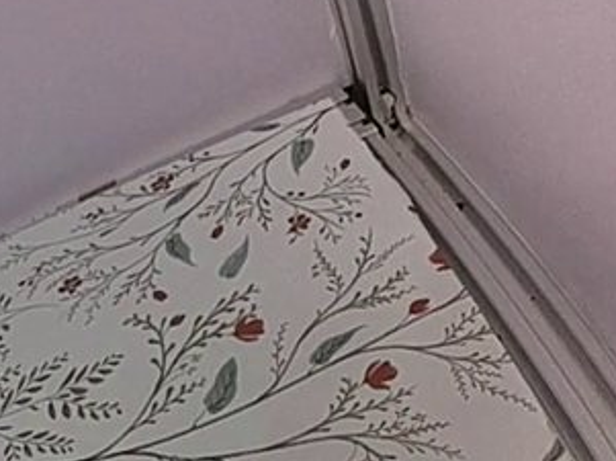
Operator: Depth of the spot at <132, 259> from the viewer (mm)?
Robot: Approx. 409 millimeters
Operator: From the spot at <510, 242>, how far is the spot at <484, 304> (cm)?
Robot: Approx. 4.6 centimeters
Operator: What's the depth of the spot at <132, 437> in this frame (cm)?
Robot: Approx. 31.9 centimeters
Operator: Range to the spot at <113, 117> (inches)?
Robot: Approx. 18.3 inches
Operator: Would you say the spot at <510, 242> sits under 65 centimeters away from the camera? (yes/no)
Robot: Yes
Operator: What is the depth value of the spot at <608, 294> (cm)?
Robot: Approx. 31.0 centimeters
